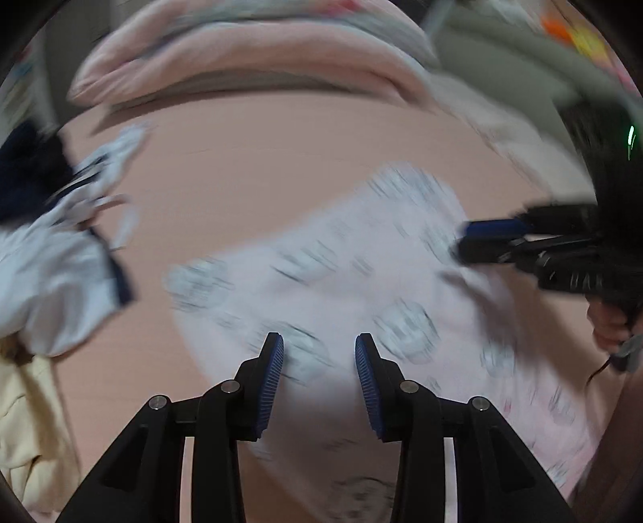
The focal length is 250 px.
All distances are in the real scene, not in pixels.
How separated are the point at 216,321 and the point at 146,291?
71 millimetres

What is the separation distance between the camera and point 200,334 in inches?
5.98

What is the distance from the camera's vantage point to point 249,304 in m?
0.166

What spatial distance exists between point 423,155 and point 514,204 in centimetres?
16.2

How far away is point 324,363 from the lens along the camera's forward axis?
148 millimetres

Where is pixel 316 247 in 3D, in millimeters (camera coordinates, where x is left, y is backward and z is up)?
(1, -197, 21)

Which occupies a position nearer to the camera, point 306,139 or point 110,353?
point 110,353

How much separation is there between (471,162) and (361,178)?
23.3 cm

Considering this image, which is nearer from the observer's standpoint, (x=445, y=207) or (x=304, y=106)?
(x=445, y=207)

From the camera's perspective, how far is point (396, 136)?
1.103ft

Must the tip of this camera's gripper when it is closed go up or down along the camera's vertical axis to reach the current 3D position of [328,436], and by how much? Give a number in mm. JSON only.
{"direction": "down", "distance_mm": 59}

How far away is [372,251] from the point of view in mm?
199

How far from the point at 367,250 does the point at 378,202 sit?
0.066 metres

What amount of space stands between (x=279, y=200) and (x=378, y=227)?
0.315 feet

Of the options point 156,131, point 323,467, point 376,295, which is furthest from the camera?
point 156,131

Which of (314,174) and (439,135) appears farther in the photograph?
(439,135)

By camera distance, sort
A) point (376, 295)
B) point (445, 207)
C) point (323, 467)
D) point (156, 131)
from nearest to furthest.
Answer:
point (323, 467) → point (376, 295) → point (445, 207) → point (156, 131)

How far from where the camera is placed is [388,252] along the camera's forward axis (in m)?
0.200

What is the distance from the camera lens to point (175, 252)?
18.8 cm

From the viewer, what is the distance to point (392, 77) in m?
0.460

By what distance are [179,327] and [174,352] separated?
1.9 cm

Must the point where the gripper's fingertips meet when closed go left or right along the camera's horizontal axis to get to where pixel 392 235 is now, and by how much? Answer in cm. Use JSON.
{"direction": "right", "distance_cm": 6.6}

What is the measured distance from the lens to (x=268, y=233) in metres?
0.204

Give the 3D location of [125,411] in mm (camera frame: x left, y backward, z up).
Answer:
(133, -115, -95)

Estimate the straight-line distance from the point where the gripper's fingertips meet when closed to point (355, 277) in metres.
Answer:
0.068

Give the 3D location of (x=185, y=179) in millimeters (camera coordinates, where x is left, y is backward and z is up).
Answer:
(150, -243, 108)

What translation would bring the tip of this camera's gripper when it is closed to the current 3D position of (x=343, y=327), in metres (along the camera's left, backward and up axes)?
(-0.018, -0.030, 0.000)
